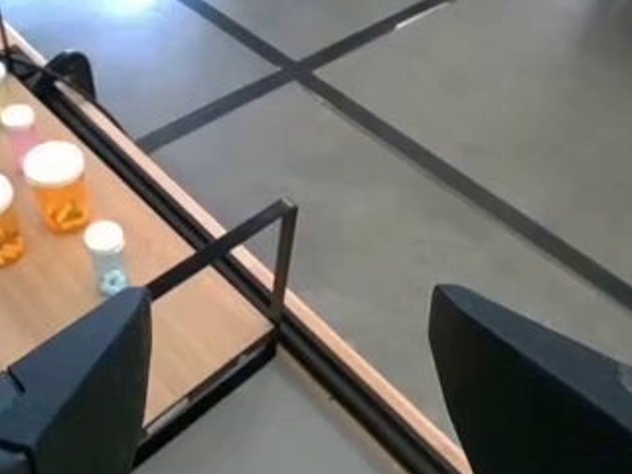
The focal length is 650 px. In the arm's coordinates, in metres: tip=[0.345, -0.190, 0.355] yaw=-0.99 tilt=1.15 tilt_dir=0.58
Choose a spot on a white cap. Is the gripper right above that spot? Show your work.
White cap: at (54, 164)
Where the gripper would land: below the image
Gap right in the image ≈ -0.153 m
Gap up in the image ≈ 0.303 m
Image right, in the arm's axes = (cos(yaw), sin(yaw)) = (cos(-0.99), sin(-0.99)) = (0.549, -0.836)
Image up, in the arm's axes = (-sin(yaw), cos(yaw)) = (0.836, 0.549)
Move = gap right × image right + gap up × image up = -0.153 × (0.549, -0.836) + 0.303 × (0.836, 0.549) = (0.169, 0.294) m
Goal = tip + move = (0.345, -0.190) + (0.169, 0.294) = (0.514, 0.104) m
Distance to move = √(0.169² + 0.294²) = 0.339 m
Lined up (within 0.02 m)? 0.339 ≥ 0.02, so no
